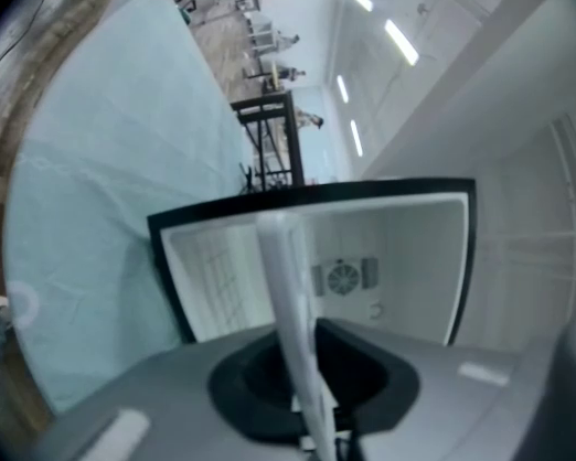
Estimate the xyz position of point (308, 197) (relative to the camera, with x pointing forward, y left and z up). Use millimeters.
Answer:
(167, -20, 33)

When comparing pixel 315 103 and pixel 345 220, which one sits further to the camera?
pixel 315 103

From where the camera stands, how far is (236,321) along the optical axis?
31.9 cm

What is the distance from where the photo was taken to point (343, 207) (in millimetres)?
166

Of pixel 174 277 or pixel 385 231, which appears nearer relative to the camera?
pixel 174 277

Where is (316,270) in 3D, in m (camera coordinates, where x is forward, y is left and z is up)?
(0.384, -0.066, -0.096)

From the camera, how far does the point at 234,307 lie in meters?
0.323

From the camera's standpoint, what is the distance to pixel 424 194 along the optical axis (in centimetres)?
15.7

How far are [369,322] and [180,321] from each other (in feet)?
1.458

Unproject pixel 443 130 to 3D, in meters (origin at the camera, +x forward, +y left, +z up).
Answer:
(0.971, -1.327, 0.910)

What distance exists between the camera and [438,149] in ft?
3.788

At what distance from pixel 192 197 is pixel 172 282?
0.190 meters

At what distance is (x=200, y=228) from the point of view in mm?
182

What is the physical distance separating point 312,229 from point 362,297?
0.725 feet

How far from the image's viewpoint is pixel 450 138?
0.963 m

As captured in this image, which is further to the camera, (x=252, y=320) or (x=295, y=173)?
(x=295, y=173)

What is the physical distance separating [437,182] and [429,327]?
10.39 inches

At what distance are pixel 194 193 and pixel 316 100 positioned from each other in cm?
540.0

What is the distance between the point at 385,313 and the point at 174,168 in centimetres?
60.1

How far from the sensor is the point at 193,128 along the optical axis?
328 millimetres

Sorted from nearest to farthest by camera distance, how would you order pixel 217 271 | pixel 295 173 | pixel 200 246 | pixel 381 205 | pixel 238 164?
pixel 381 205, pixel 200 246, pixel 217 271, pixel 238 164, pixel 295 173

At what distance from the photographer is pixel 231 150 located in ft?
1.808

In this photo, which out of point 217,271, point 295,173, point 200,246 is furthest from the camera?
point 295,173
